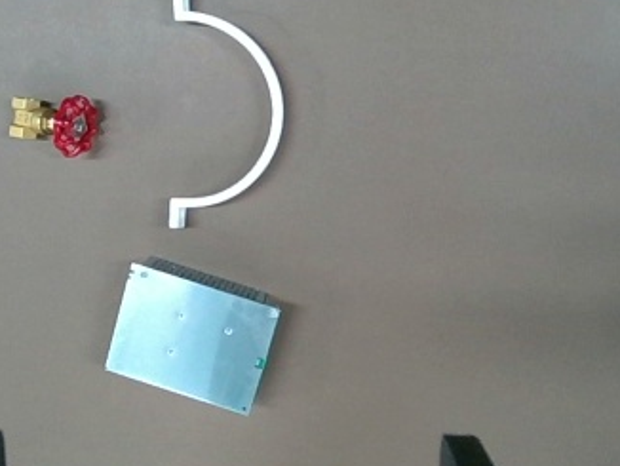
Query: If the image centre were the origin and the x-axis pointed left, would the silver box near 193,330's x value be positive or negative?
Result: positive
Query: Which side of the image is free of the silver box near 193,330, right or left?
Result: right
